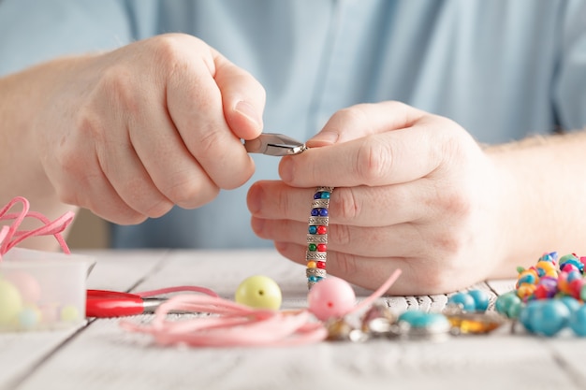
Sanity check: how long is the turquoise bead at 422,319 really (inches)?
about 0.6 in
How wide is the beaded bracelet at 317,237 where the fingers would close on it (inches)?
about 0.3 in
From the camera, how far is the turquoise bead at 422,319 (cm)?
about 35.8 cm
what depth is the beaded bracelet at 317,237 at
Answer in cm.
about 43.8 cm
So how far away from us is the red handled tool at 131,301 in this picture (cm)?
about 40.9 cm
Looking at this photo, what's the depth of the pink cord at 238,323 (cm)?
about 37.1 cm
